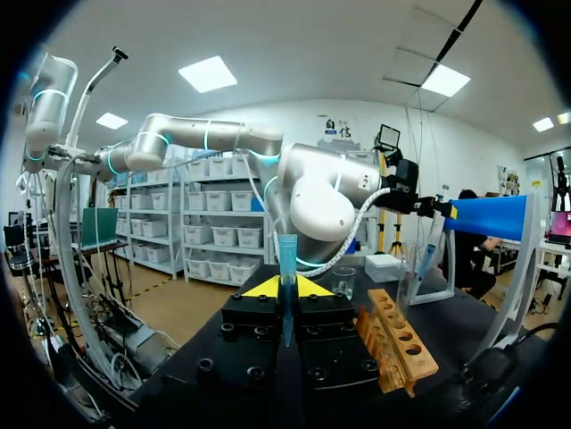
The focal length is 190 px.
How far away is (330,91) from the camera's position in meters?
2.22

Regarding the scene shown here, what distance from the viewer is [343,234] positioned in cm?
24.3

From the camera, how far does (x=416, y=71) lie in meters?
1.41

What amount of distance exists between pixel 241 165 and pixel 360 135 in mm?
1659

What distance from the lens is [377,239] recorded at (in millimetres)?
1924

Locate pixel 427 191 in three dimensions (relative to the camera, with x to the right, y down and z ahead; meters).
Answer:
(2.030, -0.261, 2.210)

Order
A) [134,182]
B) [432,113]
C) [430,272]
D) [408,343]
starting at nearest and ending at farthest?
[408,343], [430,272], [432,113], [134,182]

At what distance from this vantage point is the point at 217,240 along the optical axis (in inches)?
83.06

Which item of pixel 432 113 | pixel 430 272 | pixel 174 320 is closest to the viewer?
pixel 430 272

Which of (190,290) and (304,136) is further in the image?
(304,136)

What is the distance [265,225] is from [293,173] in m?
1.71

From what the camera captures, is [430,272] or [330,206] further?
[430,272]

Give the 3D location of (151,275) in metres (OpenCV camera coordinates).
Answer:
(-2.049, 0.981, 2.114)

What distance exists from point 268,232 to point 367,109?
2.23 meters

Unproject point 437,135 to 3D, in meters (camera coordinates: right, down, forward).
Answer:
(2.403, -1.199, 2.168)

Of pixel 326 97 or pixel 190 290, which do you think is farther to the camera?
pixel 326 97

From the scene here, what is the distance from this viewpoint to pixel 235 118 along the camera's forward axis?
102.64 inches

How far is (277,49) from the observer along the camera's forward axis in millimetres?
1442

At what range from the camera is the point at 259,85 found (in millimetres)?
2111

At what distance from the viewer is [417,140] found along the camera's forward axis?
222.4cm

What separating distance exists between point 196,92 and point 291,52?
148.5cm

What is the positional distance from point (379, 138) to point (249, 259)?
6.635 ft

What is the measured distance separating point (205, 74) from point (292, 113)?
4.431 feet
